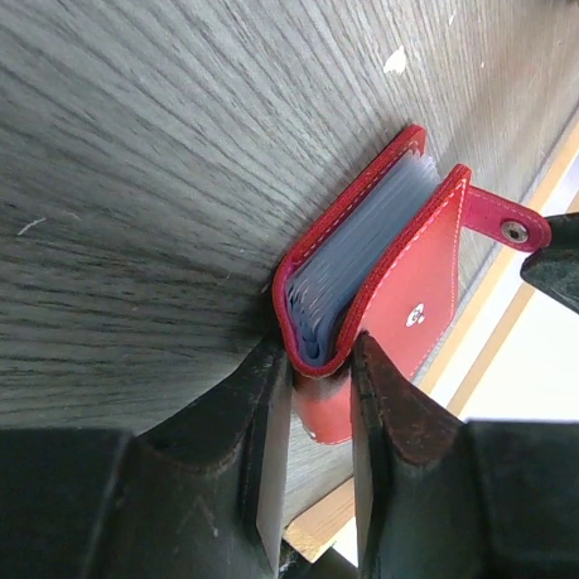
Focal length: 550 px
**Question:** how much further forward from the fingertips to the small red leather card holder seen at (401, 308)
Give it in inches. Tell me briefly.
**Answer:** Roughly 0.4 inches.

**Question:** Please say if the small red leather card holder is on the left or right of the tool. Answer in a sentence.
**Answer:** I'd say right.

